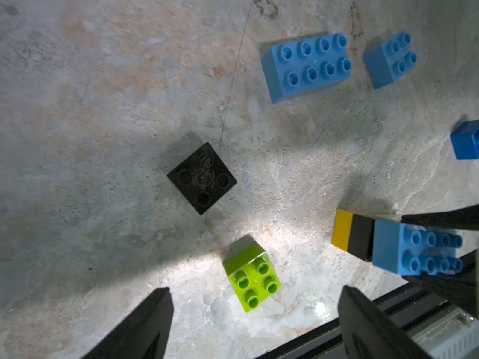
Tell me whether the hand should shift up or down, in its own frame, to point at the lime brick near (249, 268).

down

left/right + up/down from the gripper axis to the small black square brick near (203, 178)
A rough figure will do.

left 3 centimeters, then up 3 centimeters

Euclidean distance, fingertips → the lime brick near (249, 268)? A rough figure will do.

roughly 5 centimeters

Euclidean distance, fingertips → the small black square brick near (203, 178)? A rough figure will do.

roughly 7 centimeters

